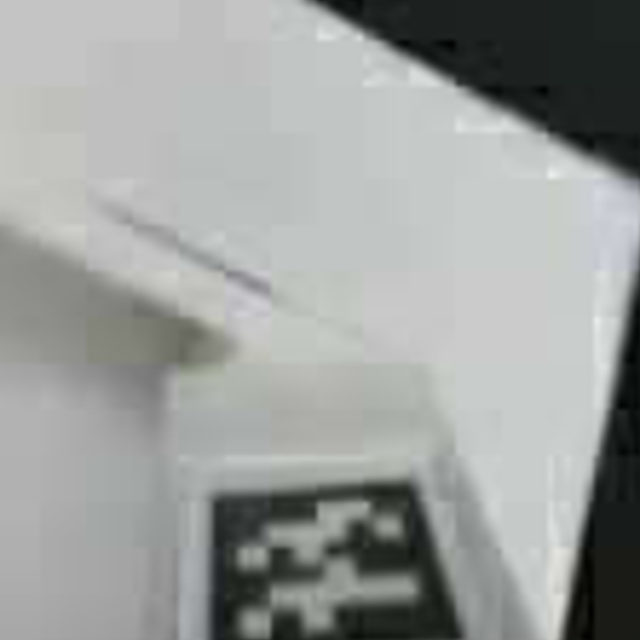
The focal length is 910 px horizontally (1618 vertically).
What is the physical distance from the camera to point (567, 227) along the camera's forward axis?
0.401ft

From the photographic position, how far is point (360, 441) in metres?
0.096

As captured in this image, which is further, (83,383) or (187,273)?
(83,383)

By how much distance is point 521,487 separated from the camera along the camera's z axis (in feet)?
0.409

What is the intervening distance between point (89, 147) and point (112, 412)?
36mm

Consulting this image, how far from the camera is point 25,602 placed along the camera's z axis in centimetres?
14.2

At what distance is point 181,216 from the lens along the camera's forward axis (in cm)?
11.4

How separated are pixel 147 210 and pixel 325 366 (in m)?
0.025

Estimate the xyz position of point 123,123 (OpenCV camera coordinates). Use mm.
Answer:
(-24, -14, 112)

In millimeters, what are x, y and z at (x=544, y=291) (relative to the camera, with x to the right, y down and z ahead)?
(30, -2, 123)

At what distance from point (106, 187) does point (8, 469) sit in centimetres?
4.1

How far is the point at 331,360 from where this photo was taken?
4.69 inches

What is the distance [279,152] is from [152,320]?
0.035 meters

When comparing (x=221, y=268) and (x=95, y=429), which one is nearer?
(x=221, y=268)

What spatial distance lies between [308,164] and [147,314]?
3.7 cm

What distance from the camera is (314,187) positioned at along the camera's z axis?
116 millimetres

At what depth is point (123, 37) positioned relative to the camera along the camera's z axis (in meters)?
0.111

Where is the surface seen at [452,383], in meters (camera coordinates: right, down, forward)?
(0.018, 0.005, 0.122)

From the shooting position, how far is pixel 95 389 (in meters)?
0.140

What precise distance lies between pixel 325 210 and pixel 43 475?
55mm
